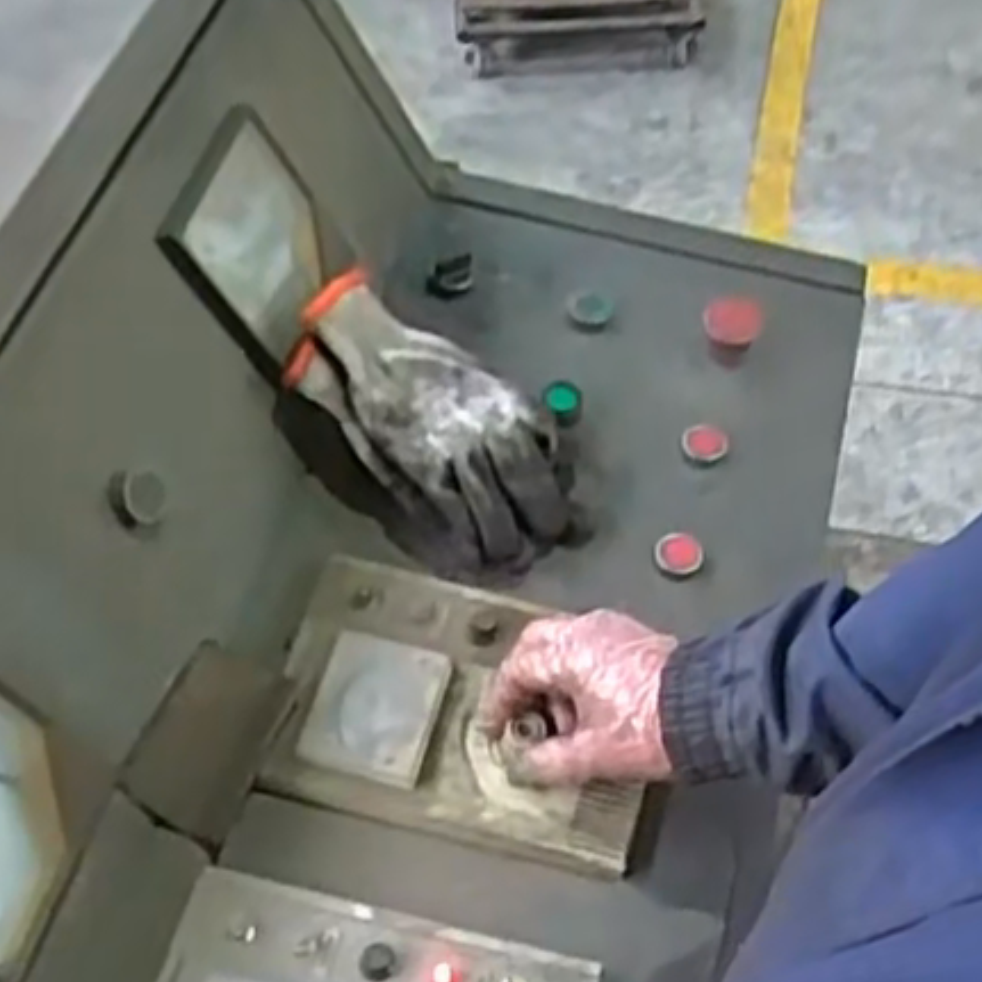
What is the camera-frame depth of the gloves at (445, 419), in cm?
87.1
